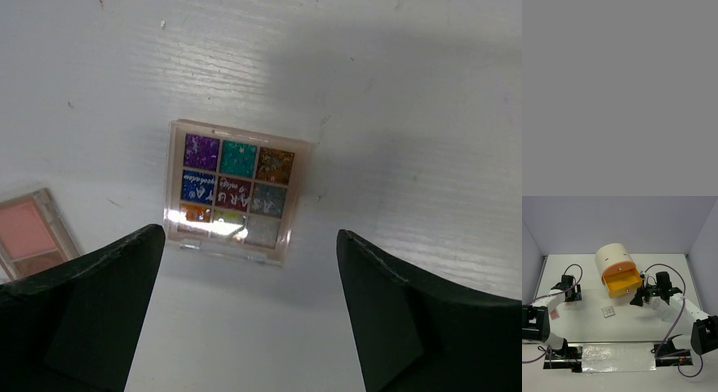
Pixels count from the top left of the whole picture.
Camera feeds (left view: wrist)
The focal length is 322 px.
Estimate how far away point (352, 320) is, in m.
0.12
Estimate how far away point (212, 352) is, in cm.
21.7
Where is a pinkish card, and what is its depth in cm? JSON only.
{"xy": [28, 232], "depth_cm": 18.8}
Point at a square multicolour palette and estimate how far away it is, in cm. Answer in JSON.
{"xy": [237, 192], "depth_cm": 17.4}
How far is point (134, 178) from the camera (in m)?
0.18
